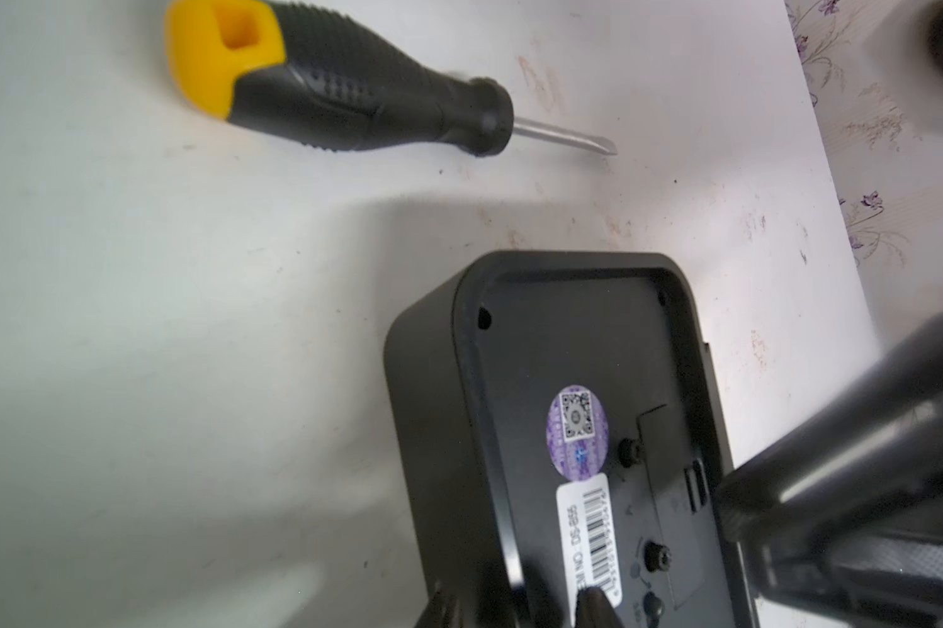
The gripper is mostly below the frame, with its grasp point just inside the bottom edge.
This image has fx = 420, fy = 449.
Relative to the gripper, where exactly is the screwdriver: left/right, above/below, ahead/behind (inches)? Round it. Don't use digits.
Left by two inches, up by four inches, forward by two inches.
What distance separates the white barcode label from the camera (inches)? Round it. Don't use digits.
Four inches.
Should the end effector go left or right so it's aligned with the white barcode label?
Right.
